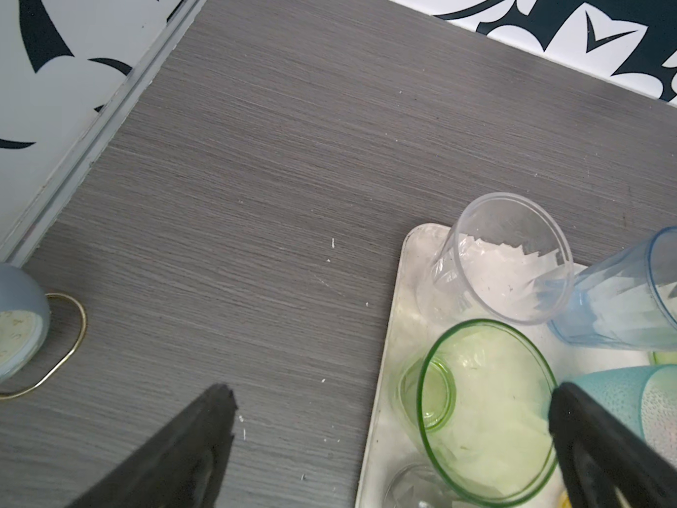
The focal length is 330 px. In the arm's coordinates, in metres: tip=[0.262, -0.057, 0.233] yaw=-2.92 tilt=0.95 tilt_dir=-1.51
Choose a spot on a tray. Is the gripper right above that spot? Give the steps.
Tray: at (392, 451)
Where the gripper would land: (333, 398)
Error right in the picture ≈ 0.050 m
Error up in the picture ≈ -0.037 m
Picture right, in the arm's axes = (cos(yaw), sin(yaw)) = (cos(-2.92), sin(-2.92)) = (-0.976, -0.220)
Picture up, in the arm's axes = (-sin(yaw), cos(yaw)) = (0.220, -0.976)
Move = error right * picture right + error up * picture up = 0.050 * (-0.976, -0.220) + (-0.037) * (0.220, -0.976) = (-0.057, 0.025) m
Target = tip + move = (0.262, -0.057) + (-0.057, 0.025) = (0.205, -0.032) m
Distance to move = sqrt((-0.057)^2 + 0.025^2) = 0.062 m
Lined up (within 0.02 m)? 0.062 >= 0.02, so no
